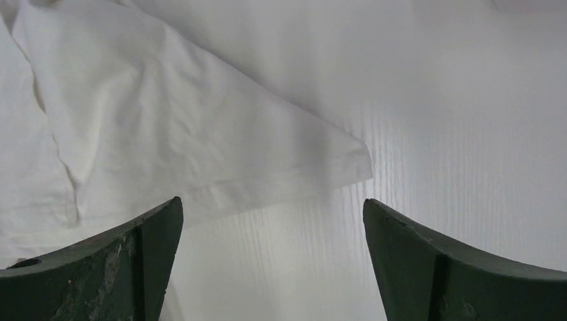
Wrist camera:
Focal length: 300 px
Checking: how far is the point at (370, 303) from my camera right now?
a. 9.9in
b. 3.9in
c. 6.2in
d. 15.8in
a
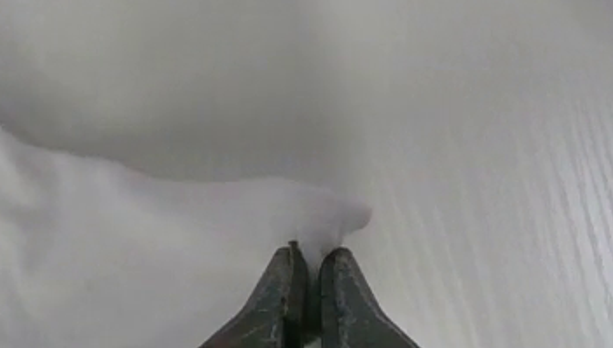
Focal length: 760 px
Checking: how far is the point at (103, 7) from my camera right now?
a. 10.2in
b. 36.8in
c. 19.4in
a
